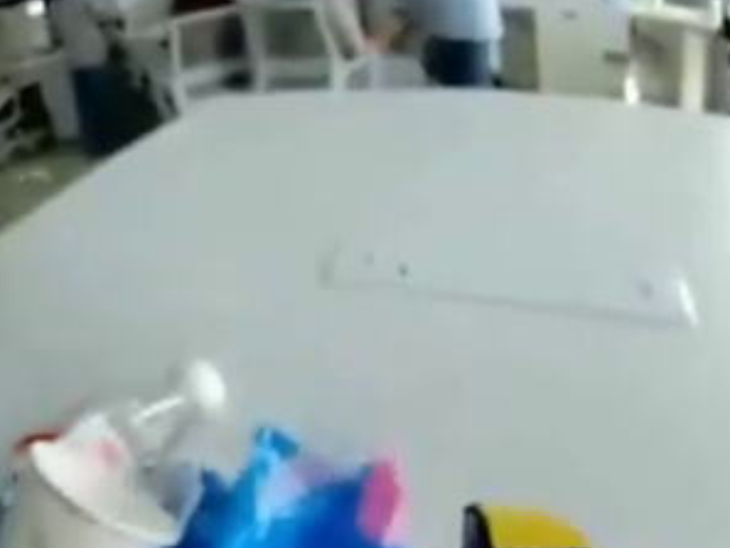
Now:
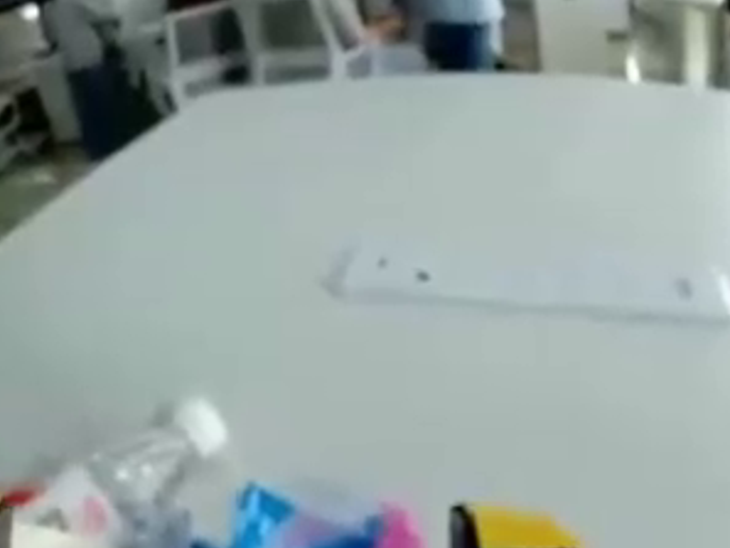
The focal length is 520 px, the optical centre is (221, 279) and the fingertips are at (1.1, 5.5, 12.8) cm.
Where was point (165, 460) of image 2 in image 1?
[171, 417]
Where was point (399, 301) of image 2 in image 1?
[385, 292]
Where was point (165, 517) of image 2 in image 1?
[169, 464]
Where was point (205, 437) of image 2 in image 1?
[208, 397]
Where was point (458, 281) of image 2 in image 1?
[440, 277]
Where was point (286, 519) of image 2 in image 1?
[291, 458]
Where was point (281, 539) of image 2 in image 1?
[285, 475]
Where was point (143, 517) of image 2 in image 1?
[150, 463]
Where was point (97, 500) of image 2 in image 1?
[112, 442]
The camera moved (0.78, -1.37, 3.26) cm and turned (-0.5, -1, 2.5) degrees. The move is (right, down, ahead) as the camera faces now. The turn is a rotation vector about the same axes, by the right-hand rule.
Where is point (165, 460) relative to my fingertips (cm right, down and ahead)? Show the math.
Match in image 1: (171, 417)
Lens distortion: too large to triangulate
Depth by eye ≈ 21.8 cm
Right of the camera ≈ -2.5 cm
Down from the camera ≈ 8.0 cm
From the fingertips = (right, down, depth) − fingertips = (-2.5, 8.0, 21.8) − (1.1, 5.5, 12.8) = (-3.6, 2.5, 9.0) cm
Is that point where the fingertips would close? no
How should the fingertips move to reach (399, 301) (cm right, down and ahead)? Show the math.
Match in image 1: (385, 292)
Lens distortion: small
Without the rotation = (385, 292) rotated by (0.5, 1, -2.5) degrees = (395, 280)
Disparity in y = 280 − 301 = -21 px
Pixels from centre = 280 − 279 = 1 px
Depth = (focal length × move down − pixels from centre × move ahead) ÷ disparity = (520 × (-1.37) − 1 × 3.26) ÷ (-21) = (-712.4 − 3.26) ÷ (-21) = -715.66 ÷ (-21) = 34.1 cm
Right of the camera ≈ 12.1 cm
Down from the camera ≈ 1.4 cm
From the fingertips = (right, down, depth) − fingertips = (12.1, 1.4, 34.1) − (1.1, 5.5, 12.8) = (11.0, -4.1, 21.3) cm
Is that point where the fingertips would close? no
